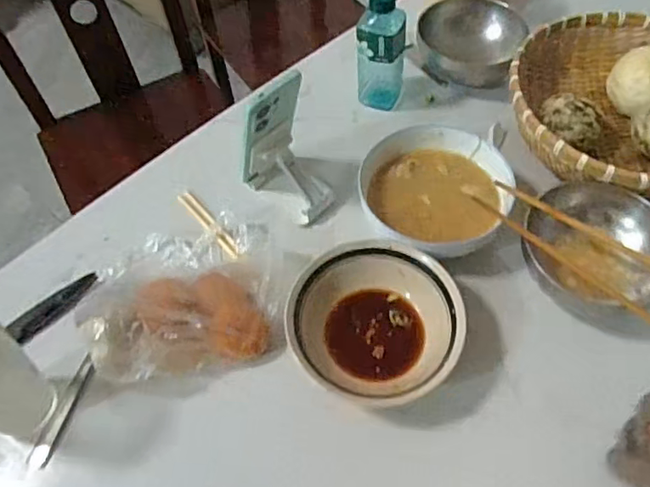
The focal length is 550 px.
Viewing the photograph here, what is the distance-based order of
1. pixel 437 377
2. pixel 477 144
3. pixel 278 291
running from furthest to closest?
pixel 477 144 → pixel 278 291 → pixel 437 377

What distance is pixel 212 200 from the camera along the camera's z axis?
0.735 m

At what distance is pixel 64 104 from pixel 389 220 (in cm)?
134.3

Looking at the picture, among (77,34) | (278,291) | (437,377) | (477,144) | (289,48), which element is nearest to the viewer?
(437,377)

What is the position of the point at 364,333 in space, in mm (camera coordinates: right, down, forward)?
(41, 93, 567)

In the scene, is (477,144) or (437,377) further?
(477,144)

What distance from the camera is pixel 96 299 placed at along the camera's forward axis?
1.891ft

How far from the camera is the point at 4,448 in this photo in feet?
1.755

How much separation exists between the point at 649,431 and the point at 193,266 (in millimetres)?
490

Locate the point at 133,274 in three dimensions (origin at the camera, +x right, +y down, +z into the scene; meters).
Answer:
(-0.213, 0.034, 0.628)

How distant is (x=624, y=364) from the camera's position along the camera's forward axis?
1.763 ft

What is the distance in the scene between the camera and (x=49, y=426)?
21.05 inches

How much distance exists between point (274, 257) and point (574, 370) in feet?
1.096

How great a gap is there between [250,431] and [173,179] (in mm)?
345

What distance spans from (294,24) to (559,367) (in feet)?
4.867

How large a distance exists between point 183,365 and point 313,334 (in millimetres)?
131

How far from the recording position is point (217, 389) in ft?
1.811

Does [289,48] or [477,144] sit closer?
[477,144]

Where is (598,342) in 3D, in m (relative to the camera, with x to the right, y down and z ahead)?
(0.285, 0.103, 0.558)

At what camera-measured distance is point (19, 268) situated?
0.642m

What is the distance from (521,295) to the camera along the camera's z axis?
0.605 meters

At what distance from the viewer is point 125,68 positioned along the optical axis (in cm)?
130.4
